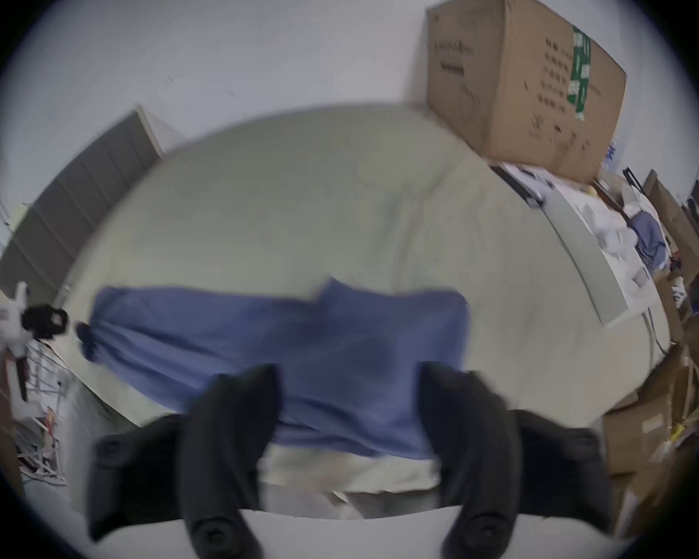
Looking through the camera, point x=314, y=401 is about 19.2 cm away.
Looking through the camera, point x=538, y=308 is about 23.5 cm away.
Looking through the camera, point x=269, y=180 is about 43.0 cm away.
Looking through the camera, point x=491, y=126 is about 39.3 cm away.
